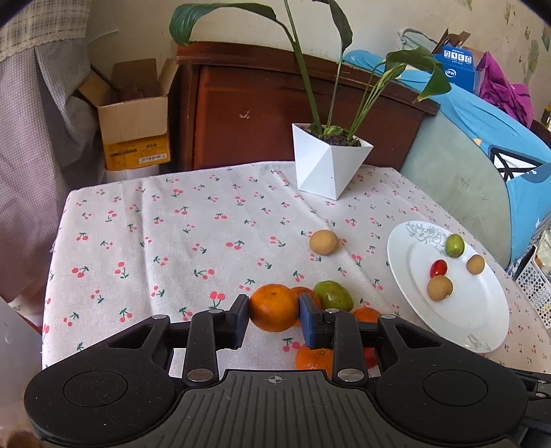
Relative to the camera, point column 362, row 59 sits at a depth of 57.4cm.
Of point column 146, row 105 and point column 426, row 91, the one nearer the lens is point column 426, row 91.
The distance from the camera to point column 87, row 412 comes out to 3.7cm.
